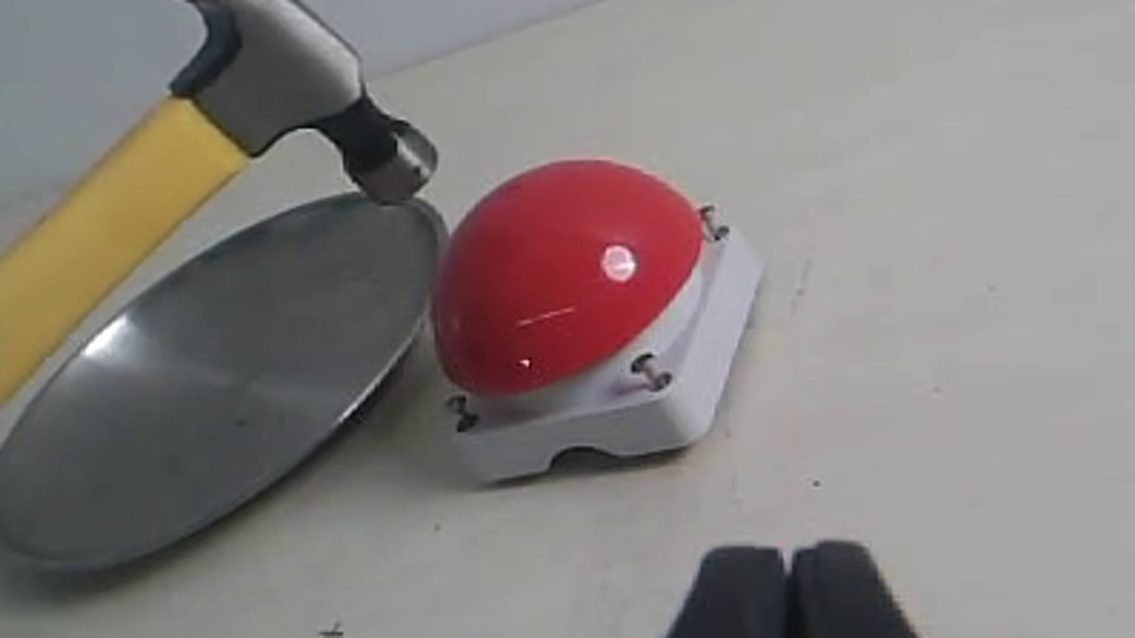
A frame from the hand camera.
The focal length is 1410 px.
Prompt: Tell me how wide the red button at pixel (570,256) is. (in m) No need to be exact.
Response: about 0.09m

